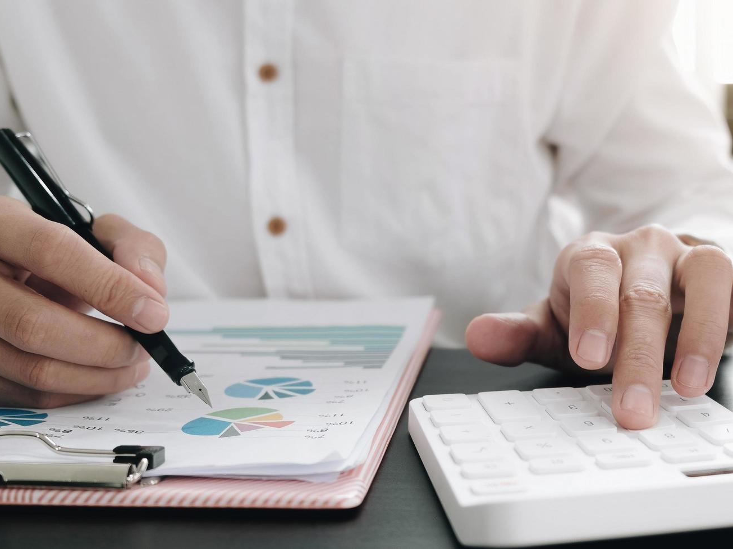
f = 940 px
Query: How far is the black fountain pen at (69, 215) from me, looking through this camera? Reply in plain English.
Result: Close to 14.9in.
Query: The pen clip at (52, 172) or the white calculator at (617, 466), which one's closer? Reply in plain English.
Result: The white calculator is closer to the camera.
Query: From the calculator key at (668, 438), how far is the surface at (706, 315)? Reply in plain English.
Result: My estimate is 3.0in.
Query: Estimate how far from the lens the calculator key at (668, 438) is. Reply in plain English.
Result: Around 11.7in.
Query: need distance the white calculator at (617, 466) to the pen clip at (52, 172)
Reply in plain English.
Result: Roughly 10.2in in a straight line.
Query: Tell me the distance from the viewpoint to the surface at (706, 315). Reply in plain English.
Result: The surface at (706, 315) sits about 14.1in away.
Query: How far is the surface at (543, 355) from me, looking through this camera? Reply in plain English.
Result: It's roughly 17.0in from the lens.
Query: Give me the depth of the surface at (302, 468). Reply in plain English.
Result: 11.3in.
